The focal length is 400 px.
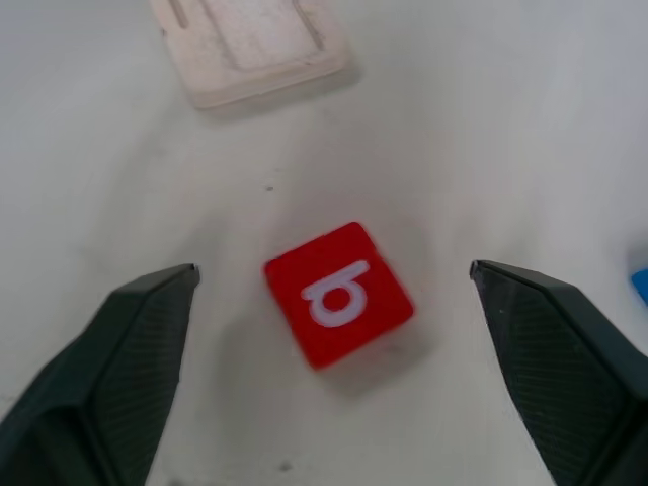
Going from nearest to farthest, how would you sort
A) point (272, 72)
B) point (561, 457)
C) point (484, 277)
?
point (561, 457), point (484, 277), point (272, 72)

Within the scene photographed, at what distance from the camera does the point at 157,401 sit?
0.246 feet

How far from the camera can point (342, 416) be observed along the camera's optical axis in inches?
4.06

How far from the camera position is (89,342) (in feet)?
0.205

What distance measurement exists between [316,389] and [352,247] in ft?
0.131

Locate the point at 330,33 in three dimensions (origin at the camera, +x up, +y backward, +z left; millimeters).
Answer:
(81, -154, -5)

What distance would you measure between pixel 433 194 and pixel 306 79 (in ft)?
0.207

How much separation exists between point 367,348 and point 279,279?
0.104 ft

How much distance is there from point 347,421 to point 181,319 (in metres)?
0.050

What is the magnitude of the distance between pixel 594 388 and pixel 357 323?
0.053 m

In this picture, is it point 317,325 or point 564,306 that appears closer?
point 564,306

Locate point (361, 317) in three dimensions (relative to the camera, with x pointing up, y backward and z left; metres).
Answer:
(-0.019, -0.104, -0.011)

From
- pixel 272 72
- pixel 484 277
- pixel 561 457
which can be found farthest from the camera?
pixel 272 72

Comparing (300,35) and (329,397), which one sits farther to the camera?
(300,35)

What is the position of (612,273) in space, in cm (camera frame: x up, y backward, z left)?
(-1.0, -13.3, -9.9)

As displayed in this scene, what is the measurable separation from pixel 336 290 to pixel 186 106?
89mm

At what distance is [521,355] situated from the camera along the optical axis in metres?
0.080

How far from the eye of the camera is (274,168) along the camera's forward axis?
0.456 ft

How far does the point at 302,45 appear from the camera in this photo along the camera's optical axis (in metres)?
0.151

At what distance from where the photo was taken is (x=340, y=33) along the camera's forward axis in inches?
6.16

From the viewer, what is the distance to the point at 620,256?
0.136 meters

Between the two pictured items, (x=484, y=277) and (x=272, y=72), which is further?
(x=272, y=72)

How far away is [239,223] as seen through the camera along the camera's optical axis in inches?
5.10
